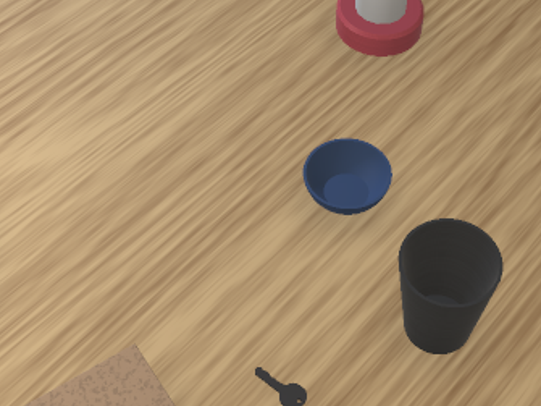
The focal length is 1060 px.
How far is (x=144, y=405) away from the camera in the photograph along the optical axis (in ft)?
2.897

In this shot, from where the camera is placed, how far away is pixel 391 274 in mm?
1032

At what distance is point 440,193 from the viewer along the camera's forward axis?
1.088 meters

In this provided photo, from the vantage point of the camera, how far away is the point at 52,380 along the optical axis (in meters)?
0.975

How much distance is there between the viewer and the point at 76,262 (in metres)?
1.046

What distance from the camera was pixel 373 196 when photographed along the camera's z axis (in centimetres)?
107.5
